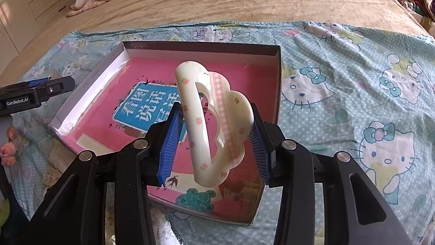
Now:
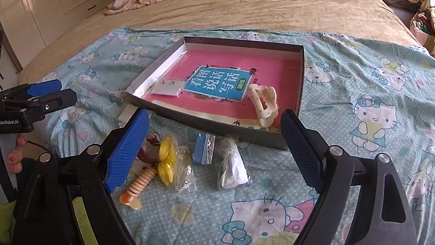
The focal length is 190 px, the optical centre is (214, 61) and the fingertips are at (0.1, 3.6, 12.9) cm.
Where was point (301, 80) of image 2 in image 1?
[277, 101]
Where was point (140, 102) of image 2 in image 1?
[61, 140]
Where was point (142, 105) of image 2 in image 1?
[65, 144]
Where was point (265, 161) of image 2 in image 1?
[213, 240]
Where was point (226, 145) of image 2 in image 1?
[154, 220]
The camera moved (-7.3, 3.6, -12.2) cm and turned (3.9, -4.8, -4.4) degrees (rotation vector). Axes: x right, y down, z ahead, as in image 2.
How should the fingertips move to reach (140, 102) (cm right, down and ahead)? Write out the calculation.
Same point in image 1: (61, 140)
Lens distortion: too large to triangulate
Estimated depth ~ 31.8 cm
Right of the camera ~ -13.3 cm
Down from the camera ~ 7.4 cm
Offset = (right, down, depth) - fingertips = (-13.3, 7.4, 31.8) - (0.1, 3.6, 12.9) = (-13.4, 3.8, 18.9) cm
Between the fingers? no
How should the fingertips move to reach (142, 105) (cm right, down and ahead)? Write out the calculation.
Same point in image 1: (65, 144)
Lens distortion: too large to triangulate
Estimated depth ~ 32.0 cm
Right of the camera ~ -13.0 cm
Down from the camera ~ 7.9 cm
Offset = (right, down, depth) - fingertips = (-13.0, 7.9, 32.0) - (0.1, 3.6, 12.9) = (-13.1, 4.3, 19.1) cm
Between the fingers? no
